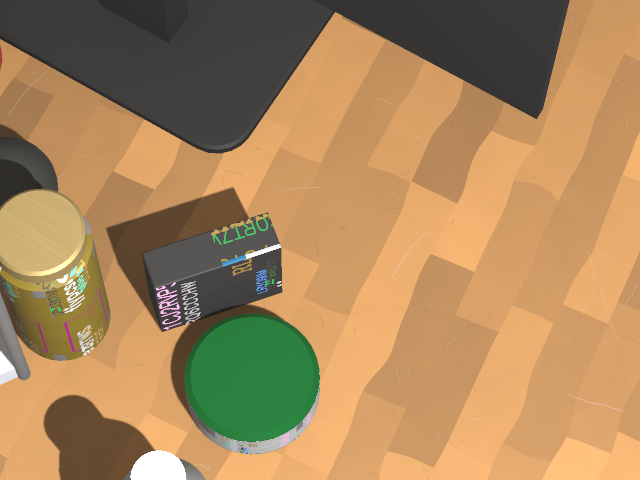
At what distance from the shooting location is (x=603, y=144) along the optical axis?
136.3 cm

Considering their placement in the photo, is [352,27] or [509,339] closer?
[509,339]

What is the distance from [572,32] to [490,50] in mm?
216

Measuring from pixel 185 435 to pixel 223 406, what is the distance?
4.4 centimetres

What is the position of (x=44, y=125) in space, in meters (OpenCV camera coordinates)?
(-0.187, -0.078, 1.365)

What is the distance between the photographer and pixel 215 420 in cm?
124.8

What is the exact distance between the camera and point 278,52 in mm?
1377

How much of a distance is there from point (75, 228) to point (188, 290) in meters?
0.11

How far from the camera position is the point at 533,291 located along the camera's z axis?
1.32 metres

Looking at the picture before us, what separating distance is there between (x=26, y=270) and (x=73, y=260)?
0.03m

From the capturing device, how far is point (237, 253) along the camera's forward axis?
1.25m

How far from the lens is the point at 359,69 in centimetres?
138.4

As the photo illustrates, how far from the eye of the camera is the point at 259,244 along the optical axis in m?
1.25

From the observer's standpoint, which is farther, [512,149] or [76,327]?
[512,149]

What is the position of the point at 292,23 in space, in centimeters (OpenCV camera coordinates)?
(-1.9, -14.9, 138.6)

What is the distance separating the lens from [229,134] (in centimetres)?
135.3

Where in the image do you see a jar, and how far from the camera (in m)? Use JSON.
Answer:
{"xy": [52, 275], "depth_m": 1.169}

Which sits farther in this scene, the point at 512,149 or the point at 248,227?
the point at 512,149
